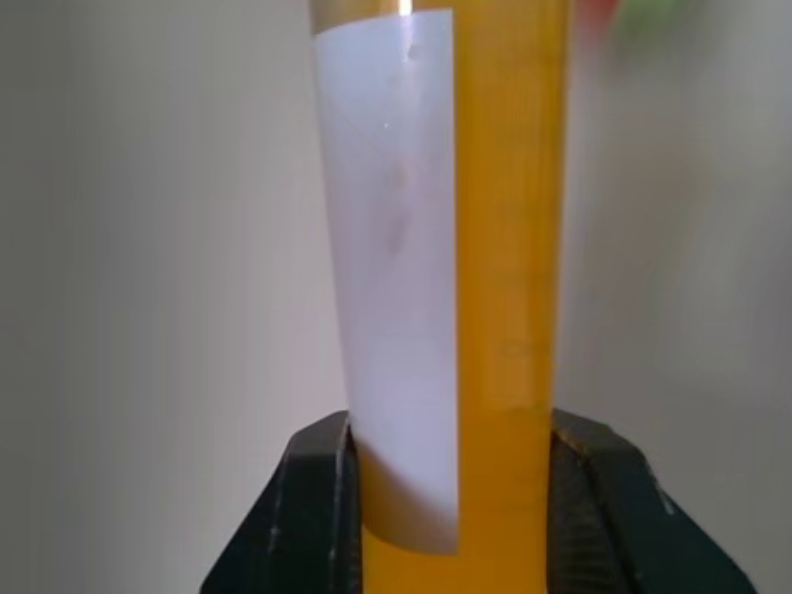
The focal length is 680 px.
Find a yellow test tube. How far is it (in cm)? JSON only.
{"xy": [440, 72], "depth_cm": 6.6}
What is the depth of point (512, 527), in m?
0.080
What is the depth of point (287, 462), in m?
0.076
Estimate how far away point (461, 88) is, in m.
0.066
